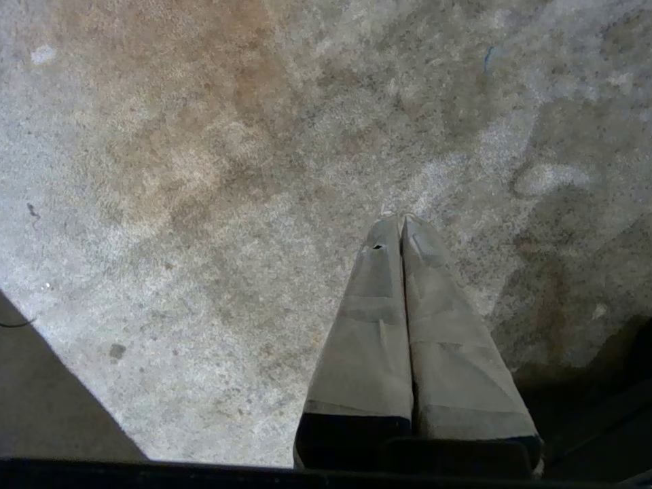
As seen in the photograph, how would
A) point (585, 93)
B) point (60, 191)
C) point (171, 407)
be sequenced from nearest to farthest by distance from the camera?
point (585, 93) → point (60, 191) → point (171, 407)

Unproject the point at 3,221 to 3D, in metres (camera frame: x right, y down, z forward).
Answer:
(-0.366, -0.026, 0.526)

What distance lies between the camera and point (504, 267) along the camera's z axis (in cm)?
46.9

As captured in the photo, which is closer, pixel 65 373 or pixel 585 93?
pixel 585 93

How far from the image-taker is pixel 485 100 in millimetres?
429

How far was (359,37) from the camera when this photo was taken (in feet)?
1.409

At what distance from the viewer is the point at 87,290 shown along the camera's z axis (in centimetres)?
53.6

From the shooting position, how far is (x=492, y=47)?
416 millimetres

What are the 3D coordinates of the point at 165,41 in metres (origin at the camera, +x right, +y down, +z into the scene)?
(-0.160, -0.204, 0.455)

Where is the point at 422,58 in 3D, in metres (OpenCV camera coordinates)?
(0.095, -0.183, 0.427)

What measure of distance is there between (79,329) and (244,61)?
37.3cm

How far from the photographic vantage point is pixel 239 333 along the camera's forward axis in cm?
52.5

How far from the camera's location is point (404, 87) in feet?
1.429

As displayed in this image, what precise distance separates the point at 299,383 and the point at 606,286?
36.9 cm

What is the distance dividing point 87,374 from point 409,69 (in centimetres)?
52.3

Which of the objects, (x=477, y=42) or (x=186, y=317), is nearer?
(x=477, y=42)

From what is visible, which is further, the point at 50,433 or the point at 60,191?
the point at 50,433

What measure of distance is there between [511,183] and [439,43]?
15.8 centimetres

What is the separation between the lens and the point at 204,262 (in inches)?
20.00

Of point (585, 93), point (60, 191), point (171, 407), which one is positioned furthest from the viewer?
point (171, 407)

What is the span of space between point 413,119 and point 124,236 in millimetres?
344

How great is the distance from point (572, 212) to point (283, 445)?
44.2 centimetres

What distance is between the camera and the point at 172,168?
19.14 inches
